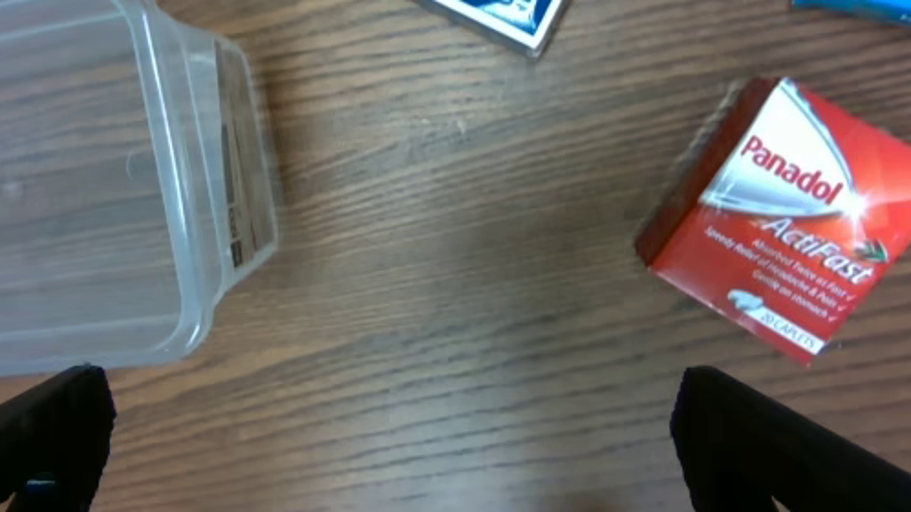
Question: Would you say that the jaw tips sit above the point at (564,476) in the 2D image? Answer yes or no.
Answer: Yes.

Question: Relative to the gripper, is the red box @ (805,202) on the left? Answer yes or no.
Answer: No.

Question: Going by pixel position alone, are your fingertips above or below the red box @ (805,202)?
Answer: Below.

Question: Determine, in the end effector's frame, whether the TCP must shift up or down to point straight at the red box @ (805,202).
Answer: Down.

